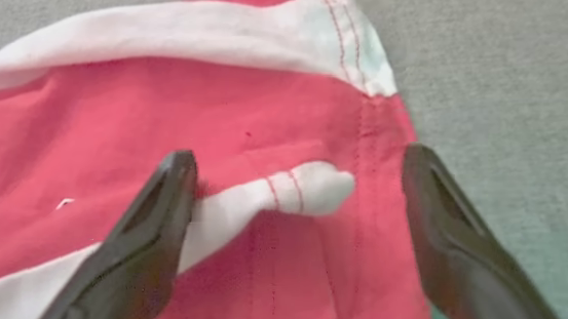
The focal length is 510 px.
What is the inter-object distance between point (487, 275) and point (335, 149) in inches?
2.80

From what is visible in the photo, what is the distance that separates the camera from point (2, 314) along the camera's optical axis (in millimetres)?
105

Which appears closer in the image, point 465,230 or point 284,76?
point 465,230

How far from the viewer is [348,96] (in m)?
0.15

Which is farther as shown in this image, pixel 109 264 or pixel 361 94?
pixel 361 94

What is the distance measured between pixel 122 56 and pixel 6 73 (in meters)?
0.04

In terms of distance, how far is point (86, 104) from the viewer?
156mm

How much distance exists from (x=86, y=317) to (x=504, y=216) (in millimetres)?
104

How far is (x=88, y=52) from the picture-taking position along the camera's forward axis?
0.16 m

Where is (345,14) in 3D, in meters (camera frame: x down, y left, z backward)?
(-0.048, -0.021, -0.166)

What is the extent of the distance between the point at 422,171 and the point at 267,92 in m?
0.07

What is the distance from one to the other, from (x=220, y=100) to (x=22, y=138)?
6.0 cm

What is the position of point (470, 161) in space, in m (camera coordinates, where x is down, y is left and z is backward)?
(0.001, -0.053, -0.143)

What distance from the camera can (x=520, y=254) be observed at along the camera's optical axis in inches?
4.96

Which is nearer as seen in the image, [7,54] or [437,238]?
[437,238]

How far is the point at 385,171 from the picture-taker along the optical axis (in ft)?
0.45

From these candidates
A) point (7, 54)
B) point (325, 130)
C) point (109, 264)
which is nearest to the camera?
point (109, 264)

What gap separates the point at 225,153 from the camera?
0.457 feet

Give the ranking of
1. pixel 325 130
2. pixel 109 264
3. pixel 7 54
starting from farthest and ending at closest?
pixel 7 54 > pixel 325 130 > pixel 109 264

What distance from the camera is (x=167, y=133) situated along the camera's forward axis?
14.8 cm

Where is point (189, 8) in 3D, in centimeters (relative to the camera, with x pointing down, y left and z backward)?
(-4.9, 3.0, -16.0)

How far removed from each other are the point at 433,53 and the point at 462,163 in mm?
45

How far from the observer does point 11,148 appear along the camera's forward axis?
15.0cm
